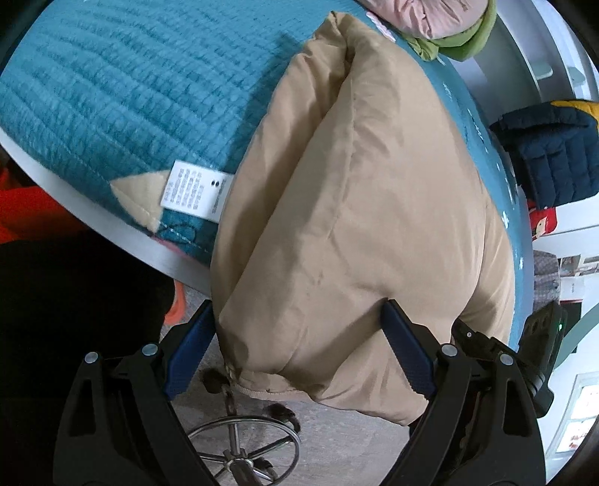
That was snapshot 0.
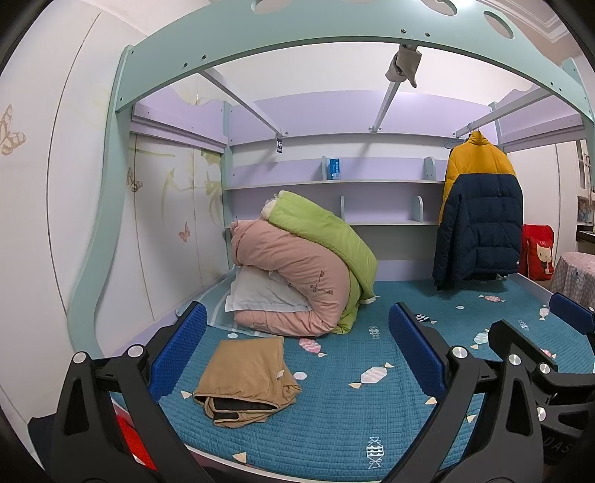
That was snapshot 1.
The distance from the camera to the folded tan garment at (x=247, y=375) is 0.539 metres.
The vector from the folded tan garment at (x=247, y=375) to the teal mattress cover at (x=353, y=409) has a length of 0.311 metres.
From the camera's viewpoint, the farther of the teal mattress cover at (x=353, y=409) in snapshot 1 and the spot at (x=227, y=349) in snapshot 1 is the spot at (x=227, y=349) in snapshot 1.
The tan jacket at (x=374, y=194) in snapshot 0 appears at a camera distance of 0.105 metres.
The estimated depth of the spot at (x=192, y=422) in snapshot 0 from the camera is 0.479 metres.
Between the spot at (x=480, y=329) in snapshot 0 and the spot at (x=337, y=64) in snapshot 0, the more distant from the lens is the spot at (x=480, y=329) in snapshot 0.
